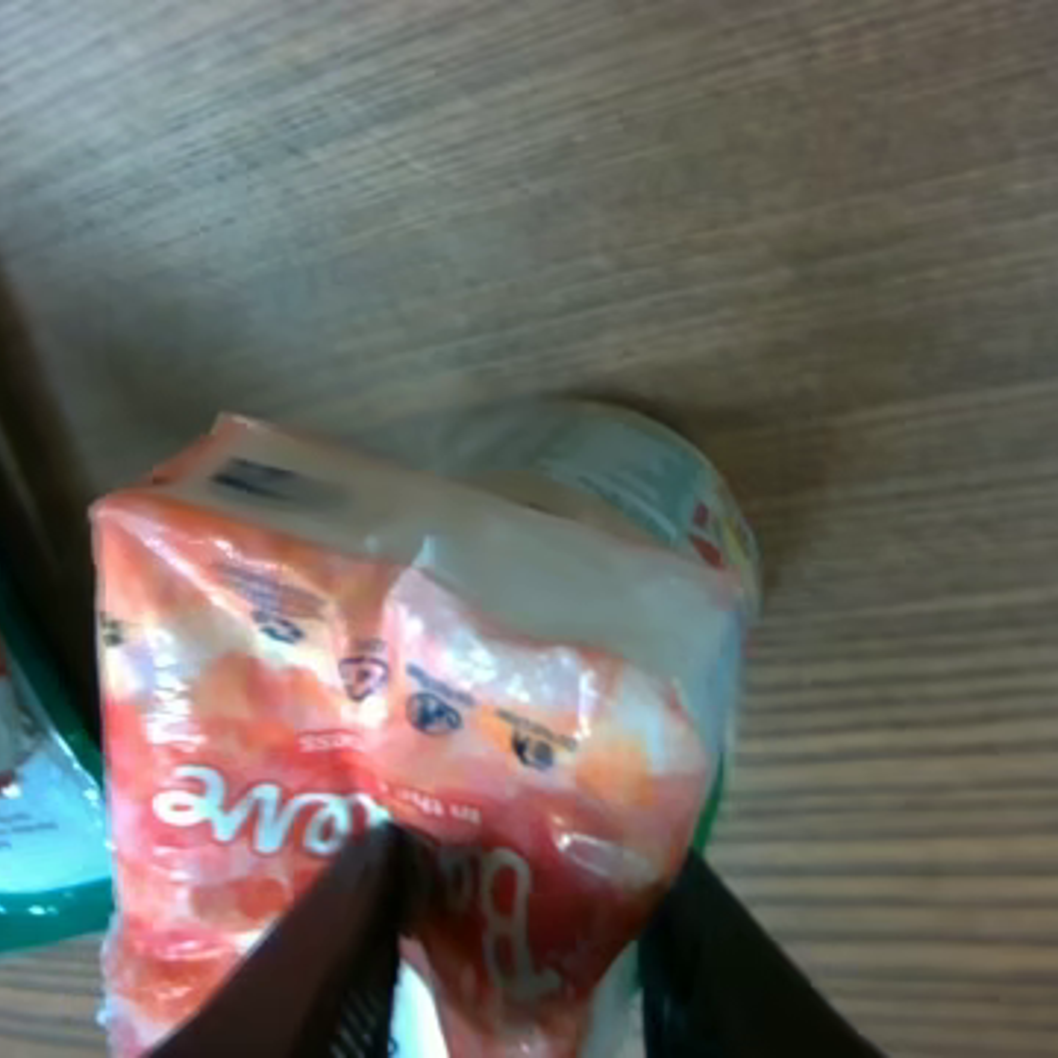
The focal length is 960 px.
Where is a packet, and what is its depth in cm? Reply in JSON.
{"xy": [401, 650], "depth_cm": 8.1}
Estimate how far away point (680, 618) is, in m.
0.080
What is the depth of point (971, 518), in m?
0.161
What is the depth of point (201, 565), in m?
0.082
